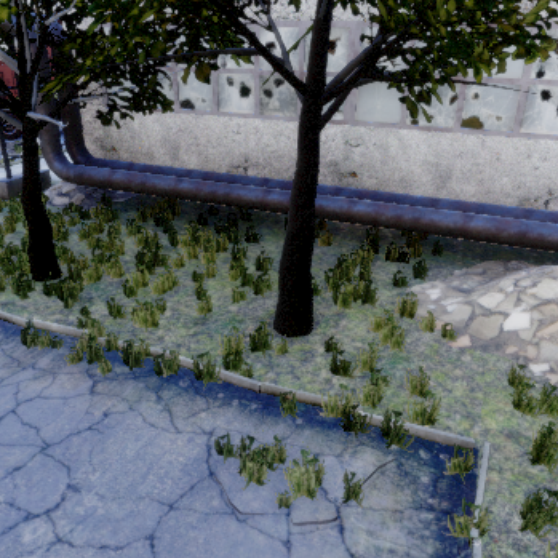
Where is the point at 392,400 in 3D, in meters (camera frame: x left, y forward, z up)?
(-1.63, 7.45, -1.73)

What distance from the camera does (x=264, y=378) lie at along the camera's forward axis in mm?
7875

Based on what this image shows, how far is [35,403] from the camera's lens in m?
7.24

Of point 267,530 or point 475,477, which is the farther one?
point 475,477

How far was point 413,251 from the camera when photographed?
40.0ft

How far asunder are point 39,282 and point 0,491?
5.72 metres

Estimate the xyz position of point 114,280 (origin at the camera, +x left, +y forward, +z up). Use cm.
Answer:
(351, 1086, -1)

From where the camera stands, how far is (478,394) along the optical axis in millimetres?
7619

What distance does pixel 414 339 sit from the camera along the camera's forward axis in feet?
29.3

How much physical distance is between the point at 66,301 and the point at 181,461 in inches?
186

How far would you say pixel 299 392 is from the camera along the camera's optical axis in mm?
7337

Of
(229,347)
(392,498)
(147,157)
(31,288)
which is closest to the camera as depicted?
(392,498)

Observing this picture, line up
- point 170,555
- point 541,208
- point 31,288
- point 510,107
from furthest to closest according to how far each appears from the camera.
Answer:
point 510,107, point 541,208, point 31,288, point 170,555

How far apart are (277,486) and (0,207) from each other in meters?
12.8

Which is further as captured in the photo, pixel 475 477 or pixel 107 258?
pixel 107 258

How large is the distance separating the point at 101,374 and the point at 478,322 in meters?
6.45

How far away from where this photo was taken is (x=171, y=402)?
733cm

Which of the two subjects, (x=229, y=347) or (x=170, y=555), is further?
(x=229, y=347)

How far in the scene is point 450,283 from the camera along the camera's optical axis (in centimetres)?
1094

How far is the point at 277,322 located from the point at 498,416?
12.2 feet

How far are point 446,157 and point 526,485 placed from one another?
8686 millimetres

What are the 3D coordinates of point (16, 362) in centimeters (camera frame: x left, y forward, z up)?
(416, 813, -130)

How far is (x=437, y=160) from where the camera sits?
1285 centimetres
